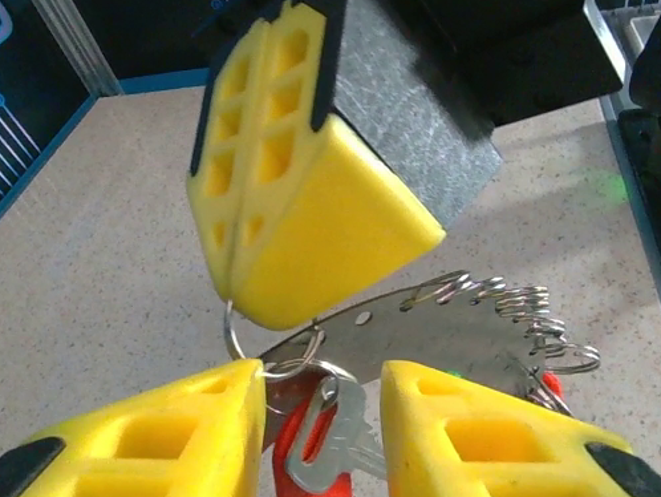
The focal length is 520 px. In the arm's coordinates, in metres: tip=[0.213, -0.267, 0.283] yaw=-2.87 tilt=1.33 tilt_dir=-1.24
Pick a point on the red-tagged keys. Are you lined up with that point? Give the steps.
Red-tagged keys: pixel (317, 461)
Spot straight below the gripper: (360, 466)
Gap right in the picture ≈ -0.009 m
Gap up in the picture ≈ 0.000 m
Picture right, in the arm's axes = (cos(yaw), sin(yaw)) = (cos(-2.87), sin(-2.87)) = (-0.963, -0.268)
Picture up, in the arm's axes = (-sin(yaw), cos(yaw)) = (0.268, -0.963)
Move = gap right × picture right + gap up × picture up = -0.009 × (-0.963, -0.268) + 0.000 × (0.268, -0.963) = (0.009, 0.002) m
Target = tip + move = (0.213, -0.267) + (0.009, 0.002) = (0.222, -0.265) m
Length of the move = √(0.009² + 0.002²) = 0.009 m
Lined up (within 0.02 m)? 0.009 < 0.02, so yes
